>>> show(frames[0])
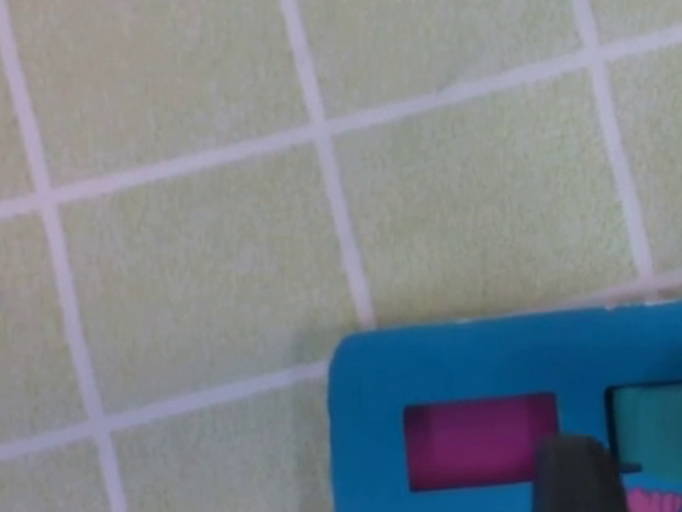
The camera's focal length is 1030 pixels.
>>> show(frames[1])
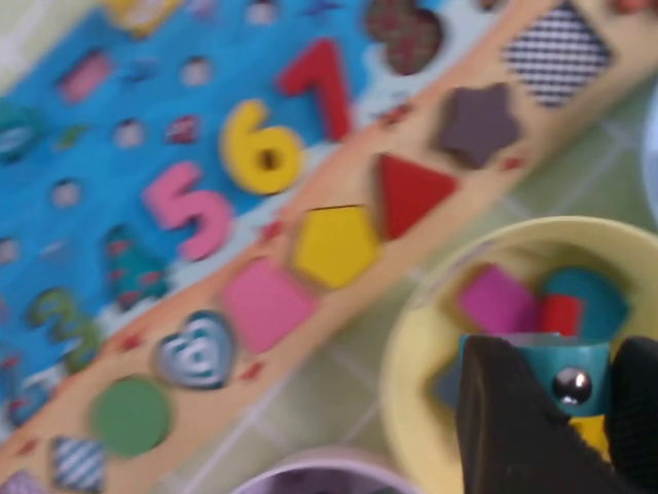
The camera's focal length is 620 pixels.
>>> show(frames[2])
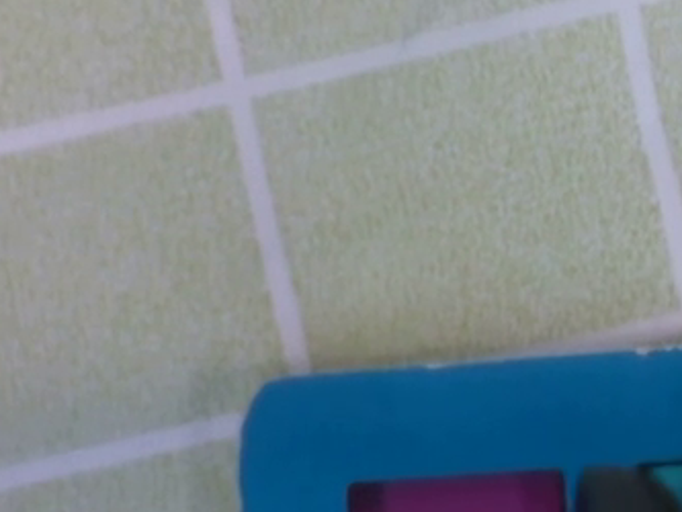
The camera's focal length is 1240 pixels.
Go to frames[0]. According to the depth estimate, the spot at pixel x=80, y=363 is 17.7 centimeters from the camera.
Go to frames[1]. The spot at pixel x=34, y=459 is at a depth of 29.6 centimeters.
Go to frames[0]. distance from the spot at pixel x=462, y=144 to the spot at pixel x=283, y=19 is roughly 3.8 centimeters
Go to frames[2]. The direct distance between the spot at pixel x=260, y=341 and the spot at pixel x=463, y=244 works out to 2.7 centimeters.
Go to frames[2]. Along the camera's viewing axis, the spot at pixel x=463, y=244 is 14.9 centimeters out.
